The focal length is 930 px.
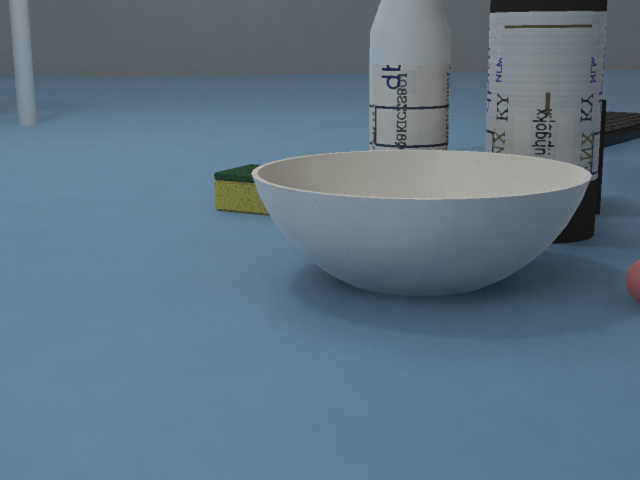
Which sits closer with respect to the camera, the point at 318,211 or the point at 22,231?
the point at 318,211

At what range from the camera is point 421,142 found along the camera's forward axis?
67.6 centimetres

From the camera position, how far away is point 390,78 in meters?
0.670

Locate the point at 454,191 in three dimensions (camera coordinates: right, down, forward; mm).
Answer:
(87, -31, 600)

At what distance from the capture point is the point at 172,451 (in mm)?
313

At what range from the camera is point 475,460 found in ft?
1.000

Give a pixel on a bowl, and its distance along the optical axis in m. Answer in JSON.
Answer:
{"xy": [420, 228], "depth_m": 0.440}

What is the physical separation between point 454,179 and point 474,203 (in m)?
0.170

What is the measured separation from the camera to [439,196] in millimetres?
602

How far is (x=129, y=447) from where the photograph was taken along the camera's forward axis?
0.317 meters

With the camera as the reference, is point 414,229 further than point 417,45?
No

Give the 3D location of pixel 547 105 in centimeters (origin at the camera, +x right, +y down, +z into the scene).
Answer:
(14.6, -8.7, 59.7)

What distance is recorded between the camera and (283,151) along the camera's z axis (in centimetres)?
111.1

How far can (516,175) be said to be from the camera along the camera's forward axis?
1.898 ft

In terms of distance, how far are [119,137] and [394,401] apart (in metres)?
0.994

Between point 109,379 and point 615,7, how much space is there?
127.31 inches

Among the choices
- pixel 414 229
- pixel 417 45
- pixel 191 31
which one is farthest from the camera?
pixel 191 31

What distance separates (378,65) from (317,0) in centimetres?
261.5
